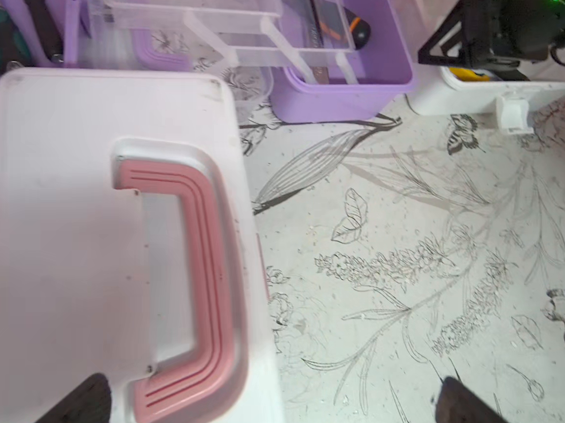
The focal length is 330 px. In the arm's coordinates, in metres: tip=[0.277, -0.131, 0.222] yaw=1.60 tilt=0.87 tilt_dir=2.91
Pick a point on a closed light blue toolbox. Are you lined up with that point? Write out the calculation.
Closed light blue toolbox: pixel (64, 226)
Where the gripper would land if it went straight down: (227, 370)
Error right in the image ≈ -0.088 m
Error up in the image ≈ 0.066 m
Image right, in the arm's axes = (cos(yaw), sin(yaw)) = (cos(1.60), sin(1.60)) = (-0.029, 1.000)
Image up, in the arm's axes = (-sin(yaw), cos(yaw)) = (-1.000, -0.029)
Move = error right × image right + error up × image up = -0.088 × (-0.029, 1.000) + 0.066 × (-1.000, -0.029) = (-0.063, -0.090) m
Goal = tip + move = (0.277, -0.131) + (-0.063, -0.090) = (0.214, -0.221) m
Distance to move = √((-0.063)² + (-0.090)²) = 0.110 m
Lined up (within 0.02 m)? 0.110 ≥ 0.02, so no
